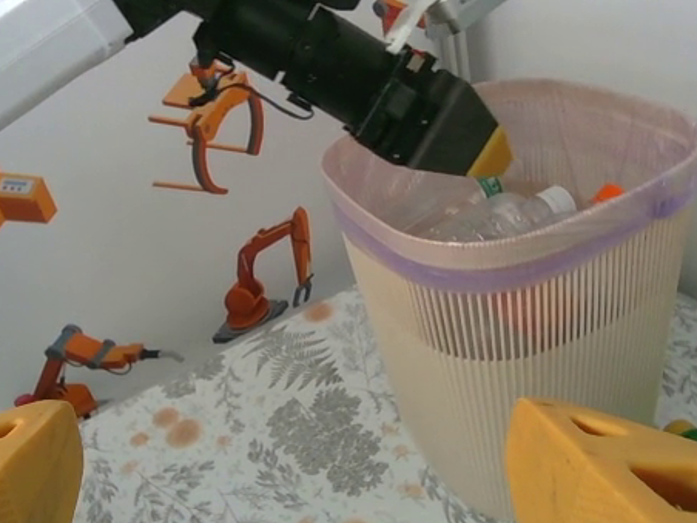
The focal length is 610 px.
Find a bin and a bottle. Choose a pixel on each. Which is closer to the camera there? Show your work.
Bin: pixel (557, 310), depth ≈ 38.9 cm
Bottle: pixel (437, 198), depth ≈ 58.9 cm
Comparison: 38.9 < 58.9
Answer: bin
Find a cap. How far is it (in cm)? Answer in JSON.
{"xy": [557, 198], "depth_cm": 44.6}
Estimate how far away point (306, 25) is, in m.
0.353
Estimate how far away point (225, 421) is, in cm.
69.5
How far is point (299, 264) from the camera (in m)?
0.913
